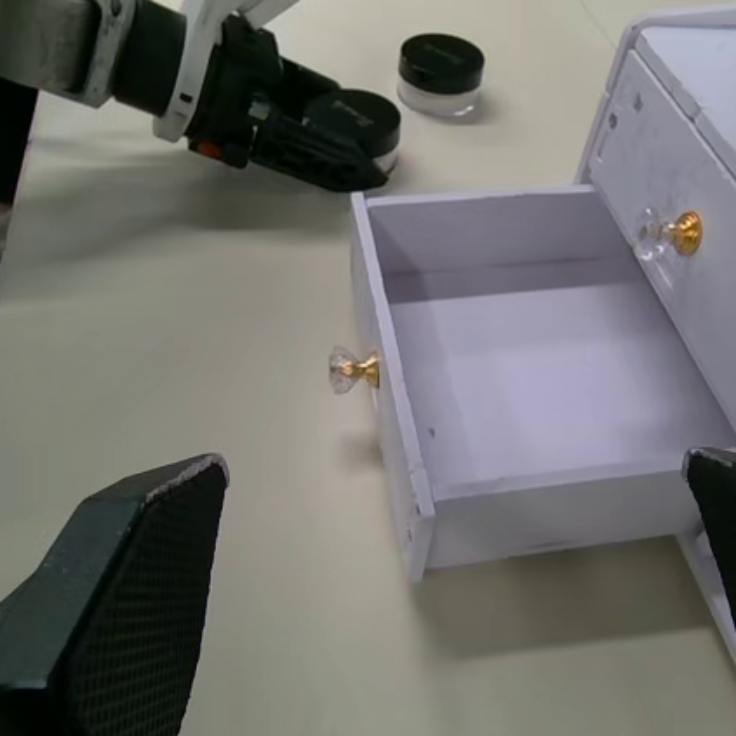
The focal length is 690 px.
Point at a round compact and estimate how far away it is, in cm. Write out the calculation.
Pixel: (441, 65)
Edges: (400, 66), (481, 83)
Span in the image = √((481 - 400)² + (83 - 66)²) = 83 px
True span ≈ 5.2 cm
Depth = focal length · true span / span in the image = 690 · 5.2 / 83 = 43.2 cm
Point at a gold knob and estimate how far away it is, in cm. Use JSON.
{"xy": [348, 369], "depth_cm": 25.3}
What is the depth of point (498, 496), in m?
0.200
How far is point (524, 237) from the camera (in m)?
0.302
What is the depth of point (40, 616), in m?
0.060
